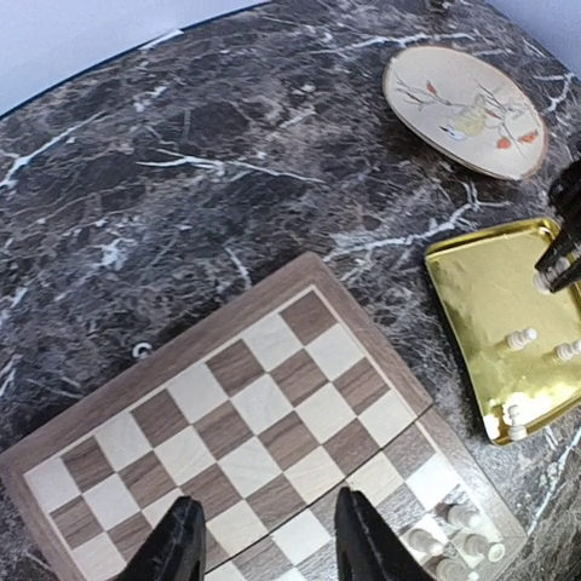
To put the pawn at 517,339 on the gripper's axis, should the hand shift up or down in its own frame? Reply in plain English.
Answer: In the gripper frame, pointing straight at the pawn at 517,339 requires the gripper to move down.
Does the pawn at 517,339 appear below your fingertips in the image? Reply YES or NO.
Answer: NO.
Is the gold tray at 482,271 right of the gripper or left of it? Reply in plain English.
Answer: Relative to the end effector, the gold tray at 482,271 falls on the right.
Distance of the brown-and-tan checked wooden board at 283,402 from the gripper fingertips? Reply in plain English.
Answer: Right now, the brown-and-tan checked wooden board at 283,402 is 17.6 centimeters from the gripper tips.
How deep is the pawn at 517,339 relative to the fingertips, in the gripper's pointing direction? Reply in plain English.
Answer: The approach-axis offset between the TCP and the pawn at 517,339 is 19.4 centimeters.
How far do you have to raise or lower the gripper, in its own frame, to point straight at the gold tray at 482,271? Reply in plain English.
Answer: The up/down move of the end effector in its own frame that lines it up with the gold tray at 482,271 is 3.1 centimeters down.
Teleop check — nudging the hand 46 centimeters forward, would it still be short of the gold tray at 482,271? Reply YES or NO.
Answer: NO
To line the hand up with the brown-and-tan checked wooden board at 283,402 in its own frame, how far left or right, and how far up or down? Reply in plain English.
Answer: The alignment correction needed for the brown-and-tan checked wooden board at 283,402 in the end effector's frame is 1.2 centimeters to the right and 8.8 centimeters down.
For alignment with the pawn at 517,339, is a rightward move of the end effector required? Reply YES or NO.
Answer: YES
